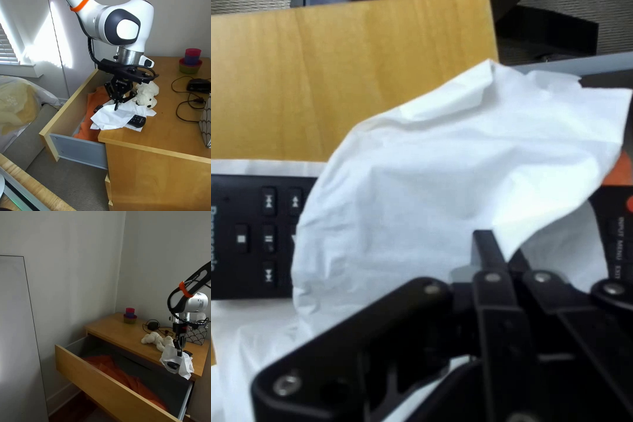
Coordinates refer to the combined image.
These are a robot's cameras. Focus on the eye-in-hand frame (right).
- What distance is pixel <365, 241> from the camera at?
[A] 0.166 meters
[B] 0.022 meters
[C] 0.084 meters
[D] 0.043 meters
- [A] 0.166 meters
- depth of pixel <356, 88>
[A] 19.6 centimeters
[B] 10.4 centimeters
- [A] 19.6 centimeters
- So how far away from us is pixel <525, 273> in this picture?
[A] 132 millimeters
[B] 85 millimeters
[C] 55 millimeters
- [A] 132 millimeters
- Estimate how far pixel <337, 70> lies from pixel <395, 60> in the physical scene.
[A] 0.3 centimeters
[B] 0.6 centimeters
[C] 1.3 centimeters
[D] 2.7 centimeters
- [D] 2.7 centimeters
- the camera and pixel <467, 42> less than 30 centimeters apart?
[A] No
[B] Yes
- [B] Yes
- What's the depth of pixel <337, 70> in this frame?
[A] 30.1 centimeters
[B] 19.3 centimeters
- [B] 19.3 centimeters
